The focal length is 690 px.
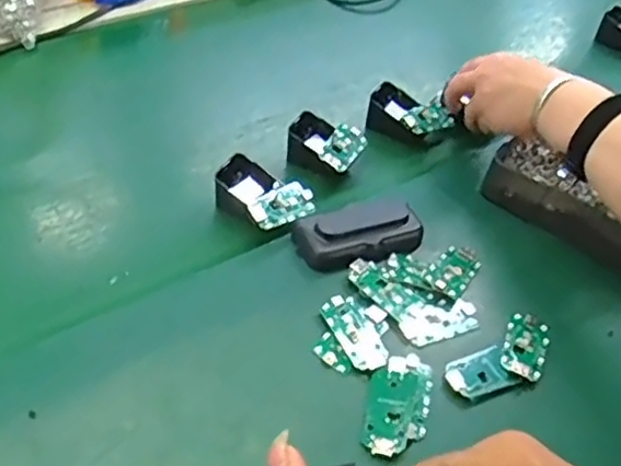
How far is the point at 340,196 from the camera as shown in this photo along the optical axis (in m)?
0.637

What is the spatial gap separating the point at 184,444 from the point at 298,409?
81 mm

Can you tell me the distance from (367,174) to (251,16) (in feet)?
1.290

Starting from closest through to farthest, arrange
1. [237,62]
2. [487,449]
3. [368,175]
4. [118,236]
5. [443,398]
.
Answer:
[487,449] → [443,398] → [118,236] → [368,175] → [237,62]

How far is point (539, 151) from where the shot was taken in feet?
2.211

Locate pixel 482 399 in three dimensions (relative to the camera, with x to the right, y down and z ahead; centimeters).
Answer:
(12.3, 11.9, 50.5)

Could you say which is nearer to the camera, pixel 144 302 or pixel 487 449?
pixel 487 449

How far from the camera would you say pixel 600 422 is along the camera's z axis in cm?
51.5

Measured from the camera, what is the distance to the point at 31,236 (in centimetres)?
53.9

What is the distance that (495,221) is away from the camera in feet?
2.108

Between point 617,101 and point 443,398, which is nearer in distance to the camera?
point 443,398

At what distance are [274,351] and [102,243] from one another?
0.560 feet

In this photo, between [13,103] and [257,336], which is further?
[13,103]

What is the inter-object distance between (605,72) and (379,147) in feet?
1.331

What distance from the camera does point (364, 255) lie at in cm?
56.9

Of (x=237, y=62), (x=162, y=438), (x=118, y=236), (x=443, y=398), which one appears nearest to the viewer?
(x=162, y=438)

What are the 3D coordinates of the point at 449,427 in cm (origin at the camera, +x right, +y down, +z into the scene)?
(9.6, 13.4, 48.8)

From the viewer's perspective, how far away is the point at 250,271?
56.5cm

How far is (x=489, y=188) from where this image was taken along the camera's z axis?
641 millimetres

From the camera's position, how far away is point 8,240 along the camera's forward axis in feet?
1.745

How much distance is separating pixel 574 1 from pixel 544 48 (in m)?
0.515

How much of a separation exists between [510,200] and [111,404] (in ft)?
1.281

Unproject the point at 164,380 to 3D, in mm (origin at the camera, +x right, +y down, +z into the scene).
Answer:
(-100, 101, 474)
